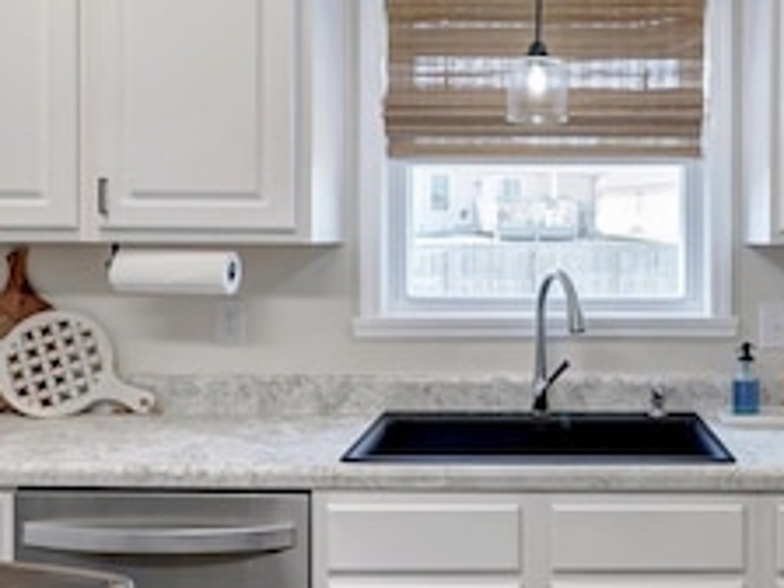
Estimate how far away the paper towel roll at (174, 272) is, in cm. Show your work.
Edge pixels: (106, 271), (242, 273)
Real span ≈ 34.3 cm
Span in pixels = √((242 - 106)² + (273 - 271)²) = 136 px
Focal length ≈ 1010 px
Depth = focal length · real span / span in pixels = 1010 · 34.3 / 136 = 254.7 cm
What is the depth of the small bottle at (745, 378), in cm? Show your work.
Edge pixels: (746, 341), (745, 415)
Real span ≈ 19.3 cm
Span in pixels = √((746 - 745)² + (415 - 341)²) = 74 px
Depth = focal length · real span / span in pixels = 1010 · 19.3 / 74 = 263.4 cm
